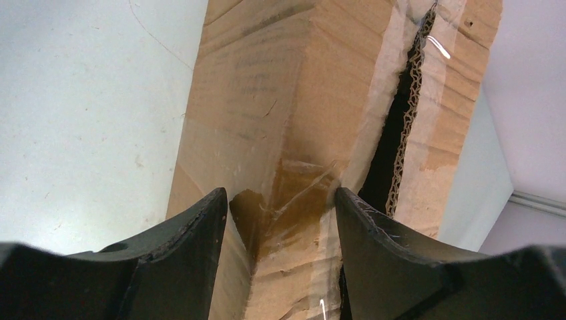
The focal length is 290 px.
> distance camera the spot at <279, 47>
I need it in m. Number only.
0.13
> distance from camera to the spot at <454, 77> in m? Number only.
0.16
> what depth is the spot at <519, 60> at
I need it in m. Number only.
0.50
> Estimate the camera's range to the spot at <457, 85>. I need it in m. Number only.
0.17
